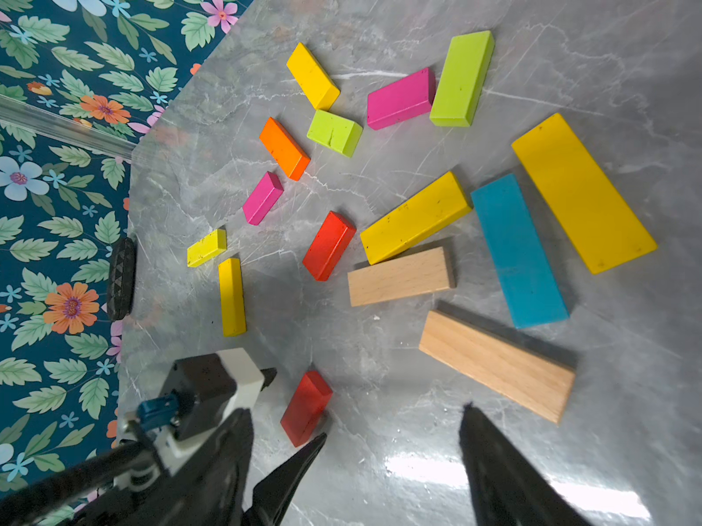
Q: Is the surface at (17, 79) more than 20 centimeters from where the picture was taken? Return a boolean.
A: true
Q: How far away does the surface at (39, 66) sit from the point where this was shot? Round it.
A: 53 centimeters
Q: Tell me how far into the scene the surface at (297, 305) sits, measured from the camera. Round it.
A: 32 centimeters
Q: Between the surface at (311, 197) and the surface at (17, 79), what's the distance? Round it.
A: 70 centimeters
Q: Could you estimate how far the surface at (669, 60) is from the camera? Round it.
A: 16 centimeters
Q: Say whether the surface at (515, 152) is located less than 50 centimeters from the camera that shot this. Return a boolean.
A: true
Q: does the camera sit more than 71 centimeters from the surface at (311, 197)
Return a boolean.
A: false
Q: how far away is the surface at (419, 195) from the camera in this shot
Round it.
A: 23 centimeters
